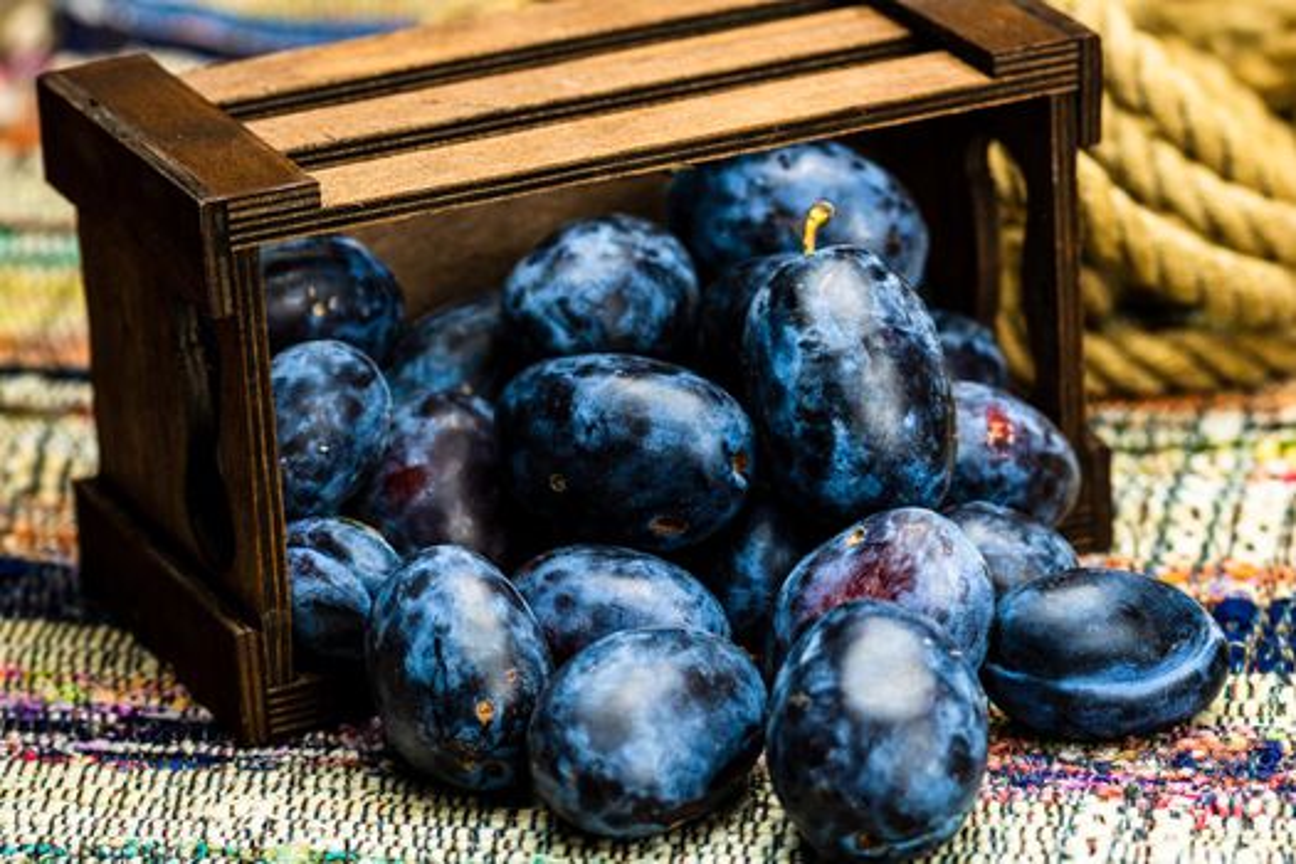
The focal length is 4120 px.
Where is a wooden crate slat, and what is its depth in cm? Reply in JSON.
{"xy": [643, 127], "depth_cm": 74.5}
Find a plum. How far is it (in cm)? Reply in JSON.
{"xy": [847, 386], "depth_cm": 71.9}
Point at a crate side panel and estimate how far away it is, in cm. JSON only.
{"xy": [183, 413], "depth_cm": 74.0}
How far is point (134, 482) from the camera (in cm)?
78.6
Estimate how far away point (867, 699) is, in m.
0.659
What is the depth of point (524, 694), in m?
0.694
